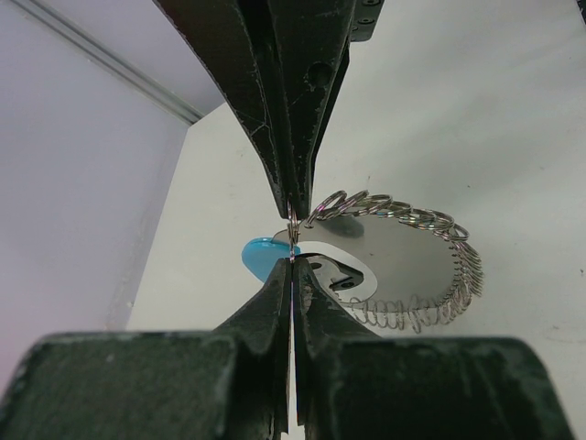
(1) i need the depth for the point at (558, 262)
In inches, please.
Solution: 9.3 inches
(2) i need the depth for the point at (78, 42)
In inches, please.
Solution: 27.2 inches
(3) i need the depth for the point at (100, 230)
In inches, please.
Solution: 25.9 inches
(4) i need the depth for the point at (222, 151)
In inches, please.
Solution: 25.7 inches
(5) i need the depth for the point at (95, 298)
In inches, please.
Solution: 24.7 inches
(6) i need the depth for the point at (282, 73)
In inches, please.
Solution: 4.1 inches
